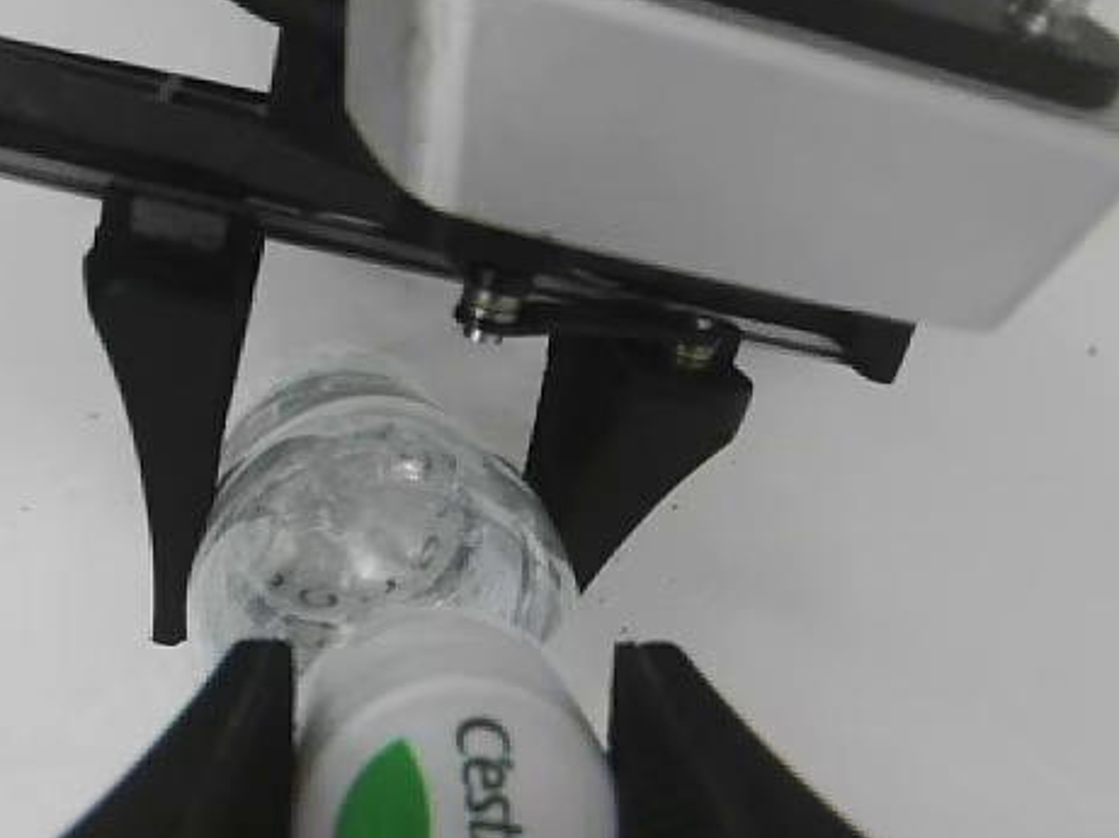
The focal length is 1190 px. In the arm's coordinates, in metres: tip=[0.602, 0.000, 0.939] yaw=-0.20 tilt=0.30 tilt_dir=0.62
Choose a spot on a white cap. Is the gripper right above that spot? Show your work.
White cap: pixel (452, 805)
Going straight down, the gripper lands at: (458, 737)
Error right in the picture ~ -0.004 m
Error up in the picture ~ 0.001 m
Picture right, in the arm's axes = (cos(yaw), sin(yaw)) = (cos(-0.20), sin(-0.20)) = (0.980, -0.199)
Picture up, in the arm's axes = (-sin(yaw), cos(yaw)) = (0.199, 0.980)
Move = error right * picture right + error up * picture up = -0.004 * (0.980, -0.199) + 0.001 * (0.199, 0.980) = (-0.004, 0.002) m
Target = tip + move = (0.602, 0.000) + (-0.004, 0.002) = (0.598, 0.002) m
Length of the move = sqrt((-0.004)**2 + 0.002**2) = 0.004 m
Lined up (within 0.02 m)? 0.004 < 0.02, so yes
